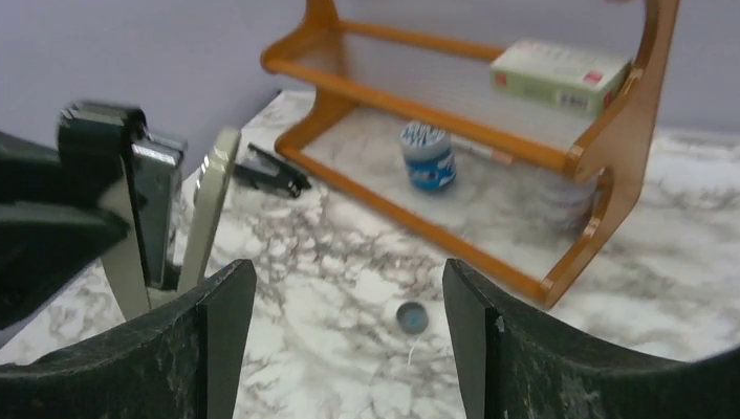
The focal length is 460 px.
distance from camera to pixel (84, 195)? Close to 18.9cm.
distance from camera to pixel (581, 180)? Close to 37.0cm.
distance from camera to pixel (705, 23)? Close to 48.5cm.
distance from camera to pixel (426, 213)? Close to 58.8cm.
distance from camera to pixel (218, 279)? Close to 12.1cm.
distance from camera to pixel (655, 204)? Close to 50.7cm.
